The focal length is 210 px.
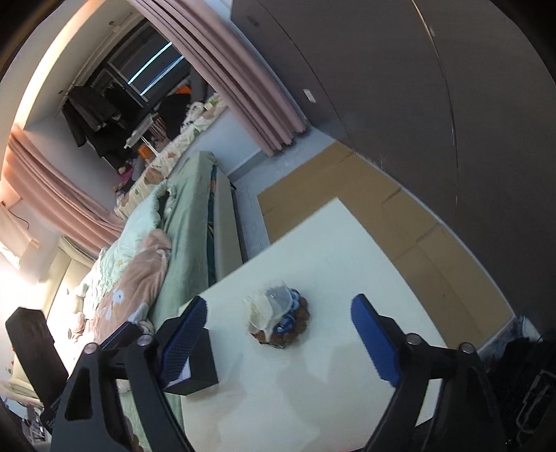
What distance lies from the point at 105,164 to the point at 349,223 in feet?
9.704

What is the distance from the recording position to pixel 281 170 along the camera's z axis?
1.509 meters

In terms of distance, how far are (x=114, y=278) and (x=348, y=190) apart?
4.376 ft

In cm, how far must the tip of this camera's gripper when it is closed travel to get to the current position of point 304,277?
20.5

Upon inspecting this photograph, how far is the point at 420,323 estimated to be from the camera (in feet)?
0.613

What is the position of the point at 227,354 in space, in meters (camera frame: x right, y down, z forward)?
(-0.088, 0.200, 0.323)

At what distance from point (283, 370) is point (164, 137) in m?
2.556

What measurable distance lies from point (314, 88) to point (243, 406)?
132.6cm

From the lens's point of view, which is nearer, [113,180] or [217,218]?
[217,218]

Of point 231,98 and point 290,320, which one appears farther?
point 231,98

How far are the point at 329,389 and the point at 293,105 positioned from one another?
1775 millimetres

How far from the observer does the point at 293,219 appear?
1.132 metres

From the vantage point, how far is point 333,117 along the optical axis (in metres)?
1.059

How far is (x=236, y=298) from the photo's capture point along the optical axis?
15.26 inches

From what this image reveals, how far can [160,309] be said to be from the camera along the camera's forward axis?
53.9cm

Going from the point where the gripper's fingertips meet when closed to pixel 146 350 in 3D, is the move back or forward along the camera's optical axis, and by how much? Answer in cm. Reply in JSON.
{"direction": "back", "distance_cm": 6.5}

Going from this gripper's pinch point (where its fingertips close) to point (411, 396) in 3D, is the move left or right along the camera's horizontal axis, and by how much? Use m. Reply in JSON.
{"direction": "right", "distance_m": 0.040}

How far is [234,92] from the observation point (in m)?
1.242

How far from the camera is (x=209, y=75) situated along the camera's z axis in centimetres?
110.1

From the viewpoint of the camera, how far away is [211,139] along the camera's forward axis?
5.167 feet

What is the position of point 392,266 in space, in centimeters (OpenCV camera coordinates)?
(14.8, 3.7, 24.8)

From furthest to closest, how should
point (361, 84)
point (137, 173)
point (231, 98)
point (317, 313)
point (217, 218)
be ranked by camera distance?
point (137, 173)
point (231, 98)
point (217, 218)
point (361, 84)
point (317, 313)

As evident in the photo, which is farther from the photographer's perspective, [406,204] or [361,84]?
[406,204]

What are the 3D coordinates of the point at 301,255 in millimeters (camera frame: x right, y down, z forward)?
(39, 29, 356)

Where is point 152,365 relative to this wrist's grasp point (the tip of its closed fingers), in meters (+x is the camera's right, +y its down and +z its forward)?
(-0.049, 0.012, -0.069)

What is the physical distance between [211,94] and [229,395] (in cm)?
193.0

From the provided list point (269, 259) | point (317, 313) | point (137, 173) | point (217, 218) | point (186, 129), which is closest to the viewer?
point (317, 313)
